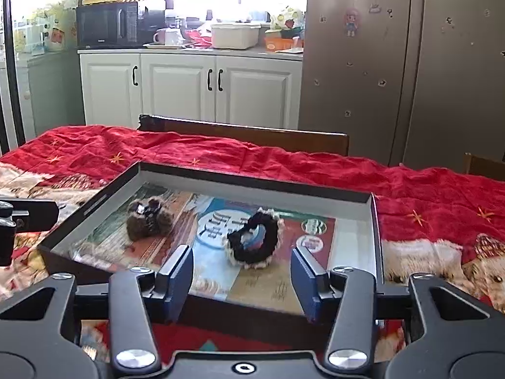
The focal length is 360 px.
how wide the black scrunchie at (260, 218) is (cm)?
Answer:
6 cm.
